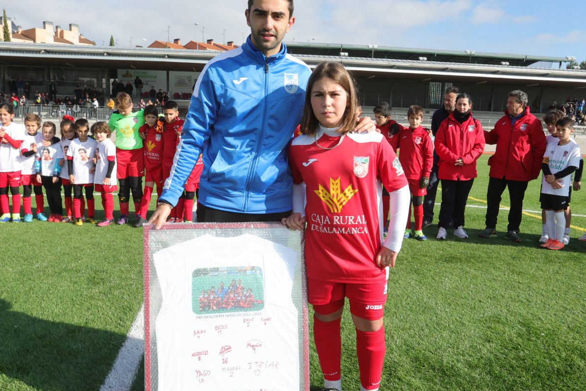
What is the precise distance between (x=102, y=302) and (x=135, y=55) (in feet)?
106

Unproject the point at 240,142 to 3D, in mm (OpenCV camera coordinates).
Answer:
(-261, -265, 2334)

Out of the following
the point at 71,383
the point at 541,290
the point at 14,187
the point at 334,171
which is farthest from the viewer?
the point at 14,187

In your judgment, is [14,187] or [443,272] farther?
[14,187]

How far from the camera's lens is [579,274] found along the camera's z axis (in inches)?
191

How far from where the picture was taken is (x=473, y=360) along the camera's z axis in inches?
118

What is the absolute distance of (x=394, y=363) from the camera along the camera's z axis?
2.96m

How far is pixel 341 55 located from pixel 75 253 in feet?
125

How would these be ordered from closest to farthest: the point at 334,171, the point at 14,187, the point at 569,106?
1. the point at 334,171
2. the point at 14,187
3. the point at 569,106

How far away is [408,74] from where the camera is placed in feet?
106

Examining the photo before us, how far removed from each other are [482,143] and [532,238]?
1.58 metres

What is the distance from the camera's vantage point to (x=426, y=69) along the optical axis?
34.4 meters

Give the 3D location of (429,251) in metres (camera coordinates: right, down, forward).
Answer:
(1.73, 0.70, 5.72)

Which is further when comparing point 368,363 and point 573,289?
point 573,289

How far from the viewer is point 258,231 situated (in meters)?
2.28

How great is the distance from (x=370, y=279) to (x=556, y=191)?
475 cm

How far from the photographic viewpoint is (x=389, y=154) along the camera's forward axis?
2.27 m

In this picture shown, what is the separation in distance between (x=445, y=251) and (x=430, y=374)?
3149 millimetres

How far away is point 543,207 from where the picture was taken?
6140mm

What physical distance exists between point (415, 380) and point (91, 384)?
6.29 ft

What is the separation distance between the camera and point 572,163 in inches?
228

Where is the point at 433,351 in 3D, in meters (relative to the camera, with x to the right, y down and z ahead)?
(0.98, 1.08, 3.12)

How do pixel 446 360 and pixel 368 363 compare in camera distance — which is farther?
pixel 446 360
